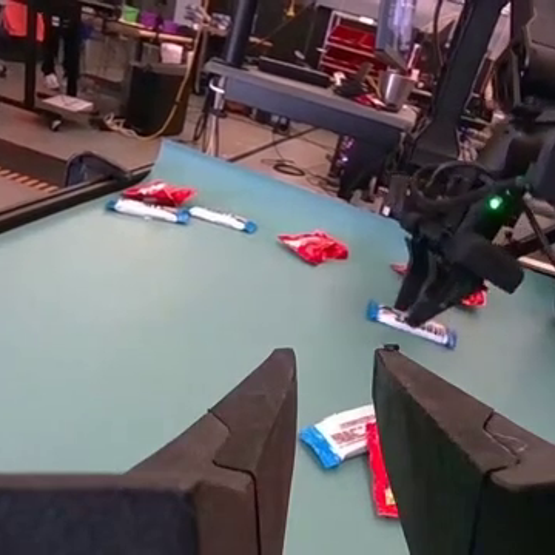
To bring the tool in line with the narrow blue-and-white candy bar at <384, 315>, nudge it right.
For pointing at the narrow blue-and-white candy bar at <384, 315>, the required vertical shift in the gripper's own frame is down.
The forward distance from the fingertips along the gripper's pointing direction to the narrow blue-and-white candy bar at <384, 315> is 37.1 cm.
